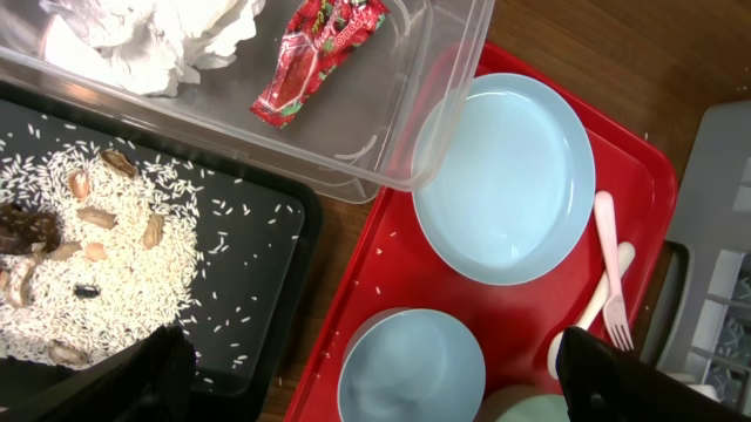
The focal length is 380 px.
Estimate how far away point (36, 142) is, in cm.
25.4
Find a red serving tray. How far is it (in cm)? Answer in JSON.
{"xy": [397, 276], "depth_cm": 32.7}
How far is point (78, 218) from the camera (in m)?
0.261
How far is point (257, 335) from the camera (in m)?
0.297
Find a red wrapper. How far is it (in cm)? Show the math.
Pixel: (332, 25)
Endpoints: (287, 28), (332, 71)
Apparent size = √((332 − 287)² + (71 − 28)²) = 62 px
True size ≈ 4.4 cm
Depth = focal length × true size / apparent size = 380 × 4.4 / 62 = 27.0 cm
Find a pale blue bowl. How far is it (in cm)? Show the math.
Pixel: (505, 203)
Endpoints: (465, 276), (559, 96)
Apparent size = √((559 − 465)² + (276 − 96)²) = 203 px
True size ≈ 18.4 cm
Depth = focal length × true size / apparent size = 380 × 18.4 / 203 = 34.4 cm
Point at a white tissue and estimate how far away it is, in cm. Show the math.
Pixel: (183, 36)
Endpoints: (46, 48), (235, 48)
Apparent size = 235 − 46 = 189 px
True size ≈ 12.5 cm
Depth = focal length × true size / apparent size = 380 × 12.5 / 189 = 25.1 cm
